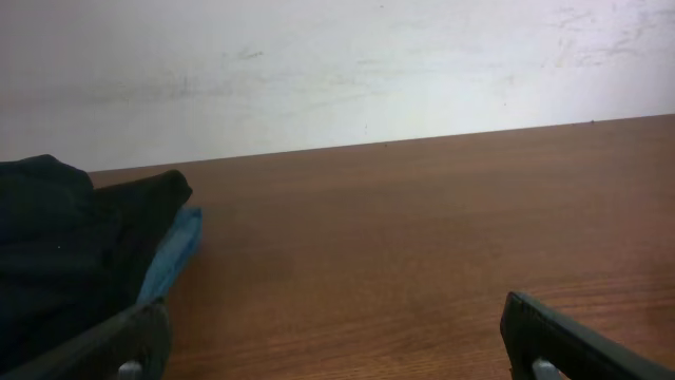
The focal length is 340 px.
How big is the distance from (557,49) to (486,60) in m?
0.131

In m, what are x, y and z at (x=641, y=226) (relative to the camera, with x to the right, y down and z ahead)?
(0.353, 0.041, 0.394)

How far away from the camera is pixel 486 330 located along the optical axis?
284 millimetres

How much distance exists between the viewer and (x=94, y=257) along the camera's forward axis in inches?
7.53

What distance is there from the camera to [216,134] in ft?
1.971

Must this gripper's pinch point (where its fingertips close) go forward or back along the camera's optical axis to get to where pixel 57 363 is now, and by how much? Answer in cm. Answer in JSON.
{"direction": "back", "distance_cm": 3.5}

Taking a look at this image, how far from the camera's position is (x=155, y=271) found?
316 mm

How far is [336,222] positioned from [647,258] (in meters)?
0.332

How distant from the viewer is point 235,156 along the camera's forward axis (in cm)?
62.0

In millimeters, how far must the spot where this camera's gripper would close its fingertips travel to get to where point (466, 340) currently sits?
228

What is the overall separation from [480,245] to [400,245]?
3.49 inches

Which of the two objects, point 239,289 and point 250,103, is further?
point 250,103

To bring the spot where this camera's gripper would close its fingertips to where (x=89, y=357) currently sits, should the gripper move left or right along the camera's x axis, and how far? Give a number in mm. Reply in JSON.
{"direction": "left", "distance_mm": 47}

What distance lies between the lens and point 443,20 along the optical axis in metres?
0.553

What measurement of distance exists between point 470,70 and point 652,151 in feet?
1.060

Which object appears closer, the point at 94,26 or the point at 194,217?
the point at 194,217

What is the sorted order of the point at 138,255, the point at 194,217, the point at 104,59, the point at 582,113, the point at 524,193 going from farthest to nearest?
the point at 582,113, the point at 104,59, the point at 524,193, the point at 194,217, the point at 138,255

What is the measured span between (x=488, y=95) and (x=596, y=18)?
0.210m

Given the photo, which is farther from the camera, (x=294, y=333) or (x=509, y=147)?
(x=509, y=147)

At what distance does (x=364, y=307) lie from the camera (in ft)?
1.024

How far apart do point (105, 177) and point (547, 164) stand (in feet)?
2.382

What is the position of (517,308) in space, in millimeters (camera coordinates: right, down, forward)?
(46, 30, 87)

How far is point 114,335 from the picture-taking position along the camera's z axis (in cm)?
7.2

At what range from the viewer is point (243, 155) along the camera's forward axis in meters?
0.623

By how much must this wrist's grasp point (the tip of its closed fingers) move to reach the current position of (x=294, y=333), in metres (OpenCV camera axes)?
(-0.036, 0.088, 0.197)

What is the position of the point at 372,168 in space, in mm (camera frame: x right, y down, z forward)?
(56, -36, 555)

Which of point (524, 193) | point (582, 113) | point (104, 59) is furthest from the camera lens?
point (582, 113)
